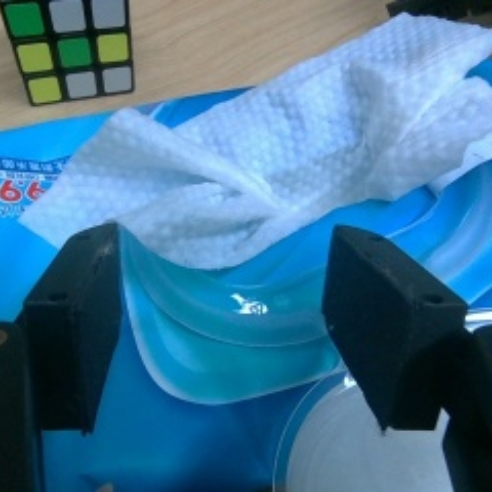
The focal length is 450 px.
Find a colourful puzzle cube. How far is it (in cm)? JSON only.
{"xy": [68, 35], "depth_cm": 20.6}
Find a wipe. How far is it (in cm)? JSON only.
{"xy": [374, 119], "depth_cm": 13.8}
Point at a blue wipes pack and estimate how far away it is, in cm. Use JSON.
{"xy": [222, 355], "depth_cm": 10.4}
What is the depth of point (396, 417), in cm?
7.6
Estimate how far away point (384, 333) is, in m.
0.078
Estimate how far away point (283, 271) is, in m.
0.117
